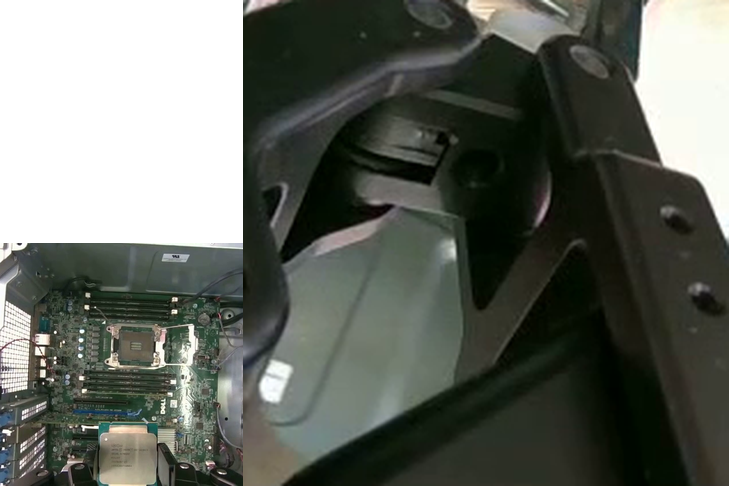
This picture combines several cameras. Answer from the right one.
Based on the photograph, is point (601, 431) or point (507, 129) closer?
point (601, 431)

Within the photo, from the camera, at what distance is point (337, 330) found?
1.145ft

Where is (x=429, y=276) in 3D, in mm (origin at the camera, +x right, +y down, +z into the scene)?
(-22, 13, 389)

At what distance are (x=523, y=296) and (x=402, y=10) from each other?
3.7 centimetres

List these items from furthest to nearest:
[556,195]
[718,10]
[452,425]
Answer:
[718,10] > [556,195] > [452,425]

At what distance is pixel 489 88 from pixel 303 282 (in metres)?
0.26

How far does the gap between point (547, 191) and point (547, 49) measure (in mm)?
19

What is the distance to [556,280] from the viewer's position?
9.5cm

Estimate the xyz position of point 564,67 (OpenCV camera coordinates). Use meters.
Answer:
(0.010, -0.021, 0.109)

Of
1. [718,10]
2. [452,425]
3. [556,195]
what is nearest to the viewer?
[452,425]

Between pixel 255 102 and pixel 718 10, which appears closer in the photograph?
pixel 255 102

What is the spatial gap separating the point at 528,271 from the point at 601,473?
0.03m

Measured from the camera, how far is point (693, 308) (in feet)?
0.26

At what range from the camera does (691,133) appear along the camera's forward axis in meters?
0.15

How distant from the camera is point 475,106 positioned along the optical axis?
11.1 cm

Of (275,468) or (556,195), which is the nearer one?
(275,468)

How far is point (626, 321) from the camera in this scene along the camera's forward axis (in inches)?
3.08

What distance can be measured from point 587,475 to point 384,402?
0.27 meters

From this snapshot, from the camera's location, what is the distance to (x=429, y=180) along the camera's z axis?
112 millimetres

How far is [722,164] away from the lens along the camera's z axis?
0.490ft

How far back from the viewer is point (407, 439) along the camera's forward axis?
0.225 feet

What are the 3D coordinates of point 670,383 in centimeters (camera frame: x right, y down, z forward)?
(1.4, 1.1, 7.1)

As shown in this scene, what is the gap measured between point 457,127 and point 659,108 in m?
0.04
